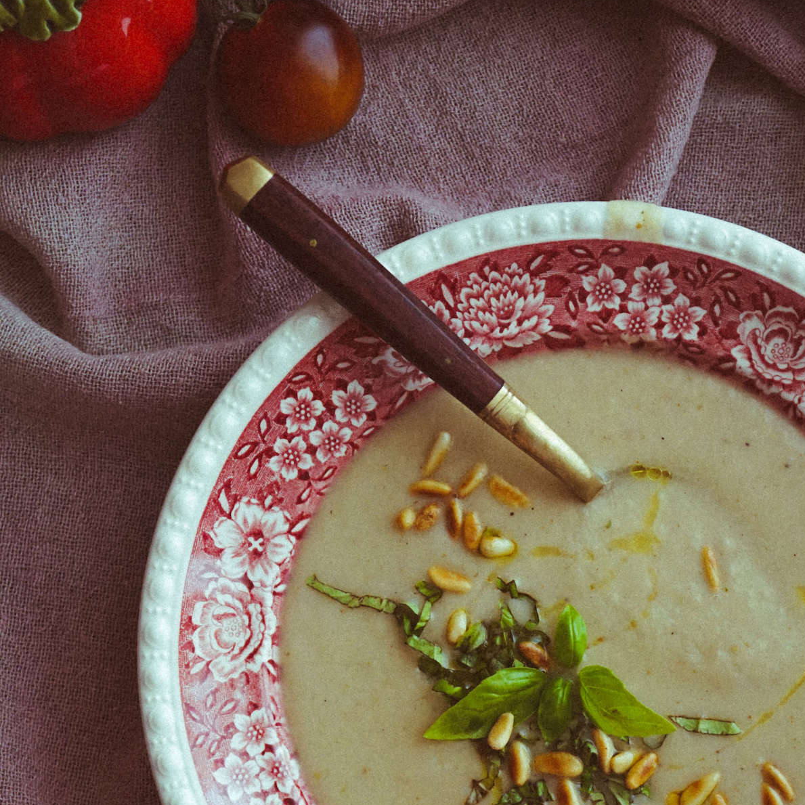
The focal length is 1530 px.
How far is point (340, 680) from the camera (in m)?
0.426
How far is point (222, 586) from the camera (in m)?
0.421
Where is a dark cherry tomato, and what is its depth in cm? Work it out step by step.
Position in the image: (291, 73)
Opposite edges: (225, 101), (359, 43)
Size in the image = sqrt((359 - 225)^2 + (101 - 43)^2) = 146 px
Physical size: about 4.0 cm
Depth = focal length * physical size / size in the image = 1530 * 4.0 / 146 = 41.9 cm
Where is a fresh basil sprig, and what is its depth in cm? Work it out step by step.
Position in the image: (491, 704)
Opposite edges: (426, 736), (547, 674)
Size in the image = sqrt((547 - 426)^2 + (736 - 674)^2) = 136 px
Physical size: about 3.7 cm
Depth = focal length * physical size / size in the image = 1530 * 3.7 / 136 = 41.6 cm
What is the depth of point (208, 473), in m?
0.414
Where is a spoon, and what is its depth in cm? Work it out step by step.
Position in the image: (393, 313)
Opposite edges: (227, 166), (598, 491)
Size in the image = sqrt((598 - 227)^2 + (491 - 166)^2) = 493 px
Physical size: about 12.8 cm
Depth = focal length * physical size / size in the image = 1530 * 12.8 / 493 = 39.7 cm
